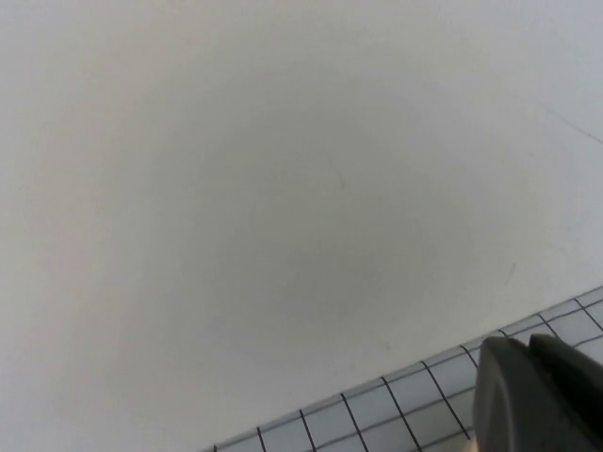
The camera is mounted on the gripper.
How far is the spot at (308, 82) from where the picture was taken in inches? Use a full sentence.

The distance between the camera and the spot at (308, 82) comes out to 15.0in.

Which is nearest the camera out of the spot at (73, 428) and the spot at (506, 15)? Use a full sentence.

Between the spot at (506, 15) and the spot at (73, 428), the nearer to the camera turns out to be the spot at (506, 15).

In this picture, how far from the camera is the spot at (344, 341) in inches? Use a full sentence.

Along the camera's viewing axis, the spot at (344, 341) is 22.1in out.

